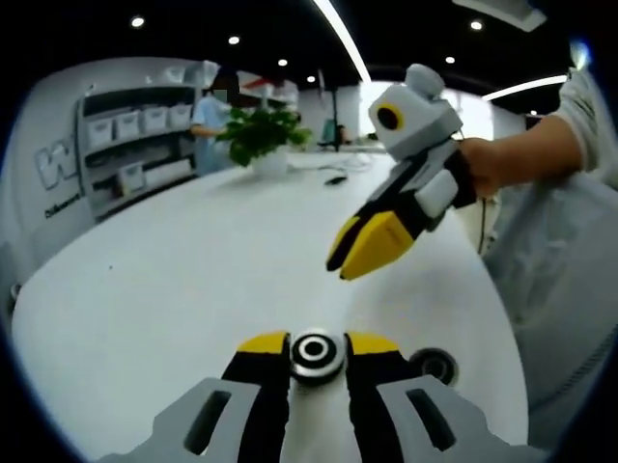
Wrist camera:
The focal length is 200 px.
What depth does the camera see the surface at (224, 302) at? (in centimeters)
19.4 cm.

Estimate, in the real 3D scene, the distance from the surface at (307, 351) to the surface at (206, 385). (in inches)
3.3 in.

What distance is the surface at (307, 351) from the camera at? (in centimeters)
12.5 cm.

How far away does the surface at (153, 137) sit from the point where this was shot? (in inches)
62.4 in.

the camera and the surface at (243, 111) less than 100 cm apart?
Yes.

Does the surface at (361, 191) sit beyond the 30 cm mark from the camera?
Yes.

